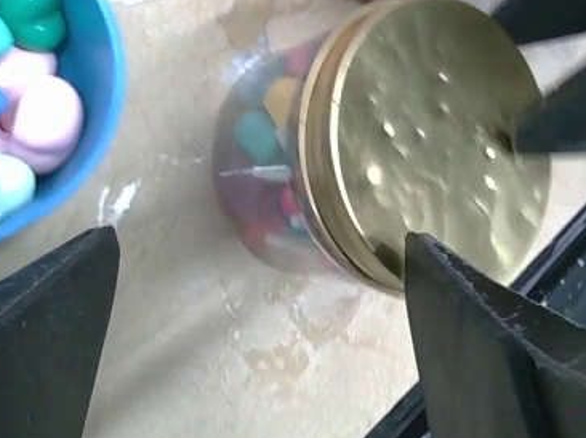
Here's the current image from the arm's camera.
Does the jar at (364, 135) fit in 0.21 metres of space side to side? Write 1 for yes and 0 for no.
1
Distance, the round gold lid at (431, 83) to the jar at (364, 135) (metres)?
Approx. 0.027 metres
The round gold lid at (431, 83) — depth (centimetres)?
Approx. 16.5 centimetres
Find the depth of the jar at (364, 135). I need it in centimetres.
Approx. 15.1 centimetres
